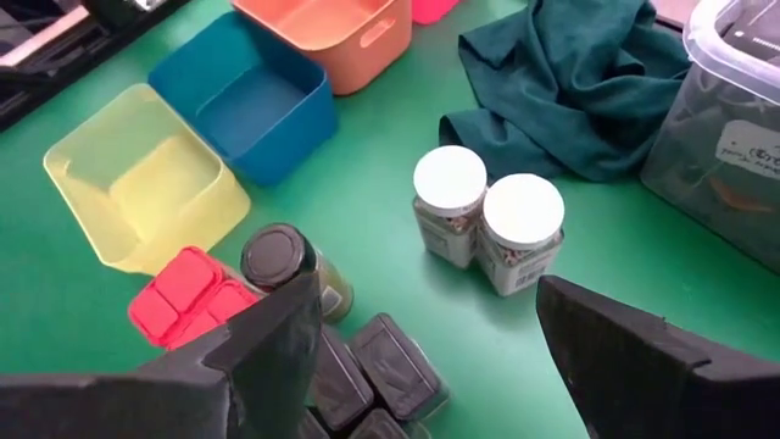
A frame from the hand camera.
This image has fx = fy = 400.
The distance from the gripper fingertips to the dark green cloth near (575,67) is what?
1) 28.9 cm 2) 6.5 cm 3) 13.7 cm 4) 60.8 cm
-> 1)
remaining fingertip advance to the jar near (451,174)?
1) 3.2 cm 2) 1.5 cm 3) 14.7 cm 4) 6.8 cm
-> 3)
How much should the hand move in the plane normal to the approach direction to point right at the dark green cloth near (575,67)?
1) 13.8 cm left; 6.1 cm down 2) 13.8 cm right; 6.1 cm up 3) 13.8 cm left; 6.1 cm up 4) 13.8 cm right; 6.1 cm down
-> 2)
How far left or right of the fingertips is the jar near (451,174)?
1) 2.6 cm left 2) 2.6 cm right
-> 2)
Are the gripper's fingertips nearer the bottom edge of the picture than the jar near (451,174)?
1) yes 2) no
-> 1)
